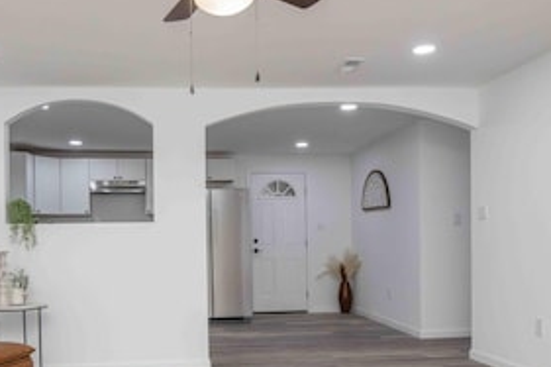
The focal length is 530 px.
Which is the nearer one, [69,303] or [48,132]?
[69,303]

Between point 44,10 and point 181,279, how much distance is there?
238 cm

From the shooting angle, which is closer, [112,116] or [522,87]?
[522,87]

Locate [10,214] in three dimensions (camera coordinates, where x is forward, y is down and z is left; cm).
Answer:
(412, 26, 214)

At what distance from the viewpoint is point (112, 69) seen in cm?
402

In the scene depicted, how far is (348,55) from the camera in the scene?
156 inches

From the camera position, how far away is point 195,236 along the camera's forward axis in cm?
450

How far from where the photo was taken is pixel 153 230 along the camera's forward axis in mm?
4470

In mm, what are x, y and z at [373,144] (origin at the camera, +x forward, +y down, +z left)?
(7720, -492, -1315)

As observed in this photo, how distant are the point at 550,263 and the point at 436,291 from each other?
229 centimetres

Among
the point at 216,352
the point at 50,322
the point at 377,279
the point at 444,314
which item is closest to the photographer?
the point at 50,322

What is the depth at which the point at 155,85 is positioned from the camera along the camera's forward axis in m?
4.50

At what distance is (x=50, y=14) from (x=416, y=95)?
3109 millimetres

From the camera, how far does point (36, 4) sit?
289 centimetres

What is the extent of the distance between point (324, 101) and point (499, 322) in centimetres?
238

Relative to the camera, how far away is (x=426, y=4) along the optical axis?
318 cm

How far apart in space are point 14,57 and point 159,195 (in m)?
1.51

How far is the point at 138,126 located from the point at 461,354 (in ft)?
13.8

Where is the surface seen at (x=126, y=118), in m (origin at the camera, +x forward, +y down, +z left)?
(5.79, -0.68, 1.64)

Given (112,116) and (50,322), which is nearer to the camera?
(50,322)

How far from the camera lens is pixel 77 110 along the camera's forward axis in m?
5.40

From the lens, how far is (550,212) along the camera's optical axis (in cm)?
407

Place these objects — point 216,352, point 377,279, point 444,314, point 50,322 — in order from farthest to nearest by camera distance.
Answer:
point 377,279
point 444,314
point 216,352
point 50,322
